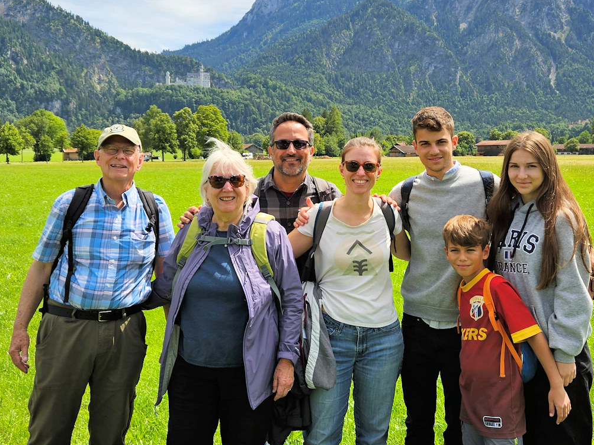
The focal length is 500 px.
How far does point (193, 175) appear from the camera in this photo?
51545mm

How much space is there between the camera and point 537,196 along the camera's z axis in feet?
11.9

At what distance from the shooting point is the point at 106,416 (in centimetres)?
423

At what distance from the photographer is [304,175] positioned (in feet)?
15.9

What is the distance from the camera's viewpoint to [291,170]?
4.60 metres

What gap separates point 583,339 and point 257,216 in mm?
2494

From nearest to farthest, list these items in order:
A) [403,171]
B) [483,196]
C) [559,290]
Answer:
[559,290] < [483,196] < [403,171]

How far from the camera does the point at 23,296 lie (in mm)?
4107

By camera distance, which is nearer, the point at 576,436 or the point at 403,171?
the point at 576,436

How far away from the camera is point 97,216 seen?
408 cm

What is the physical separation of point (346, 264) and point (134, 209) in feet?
6.04

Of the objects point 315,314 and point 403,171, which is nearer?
point 315,314

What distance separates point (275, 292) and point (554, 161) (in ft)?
7.53

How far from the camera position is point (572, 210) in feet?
11.4

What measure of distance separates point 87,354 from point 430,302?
2.76 m

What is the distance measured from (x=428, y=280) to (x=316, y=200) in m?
1.33

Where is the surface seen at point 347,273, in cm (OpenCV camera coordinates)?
(41, 41, 399)

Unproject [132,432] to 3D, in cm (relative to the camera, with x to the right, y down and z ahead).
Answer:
(-193, 249, 612)

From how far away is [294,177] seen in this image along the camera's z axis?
468cm

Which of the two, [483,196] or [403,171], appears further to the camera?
[403,171]

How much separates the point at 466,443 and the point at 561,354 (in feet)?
3.24

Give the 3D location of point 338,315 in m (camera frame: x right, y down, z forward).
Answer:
(0.34, 0.73, 3.95)

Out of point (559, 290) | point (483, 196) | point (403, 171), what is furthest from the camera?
point (403, 171)
